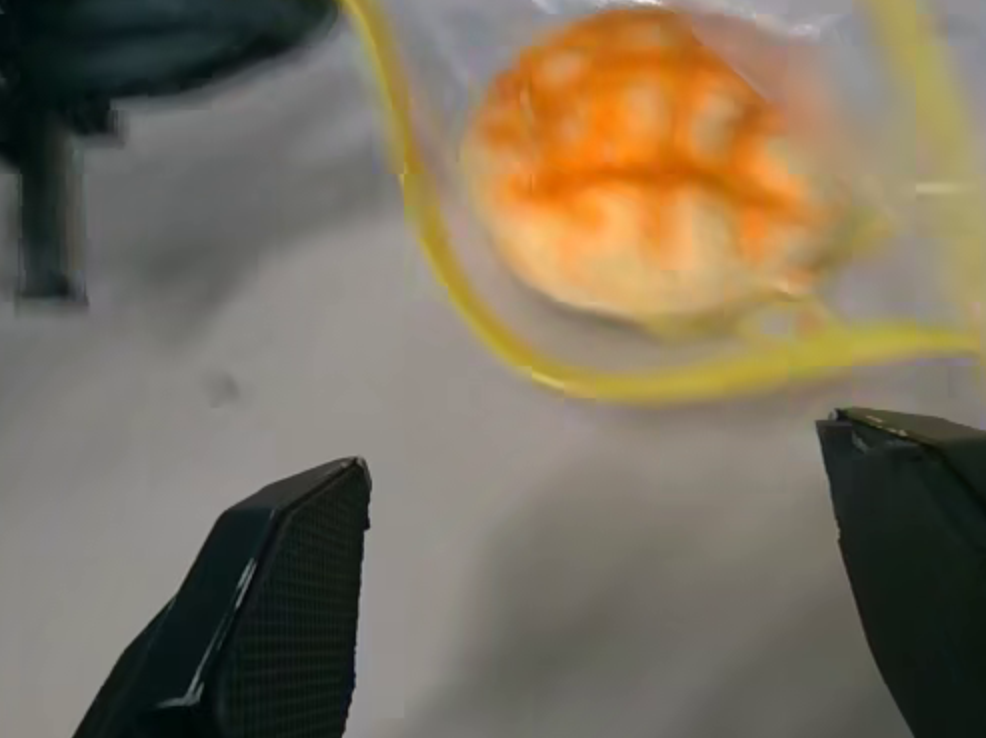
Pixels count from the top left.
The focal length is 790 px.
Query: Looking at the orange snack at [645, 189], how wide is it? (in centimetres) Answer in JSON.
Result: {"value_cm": 7}
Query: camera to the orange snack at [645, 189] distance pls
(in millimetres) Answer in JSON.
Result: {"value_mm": 157}
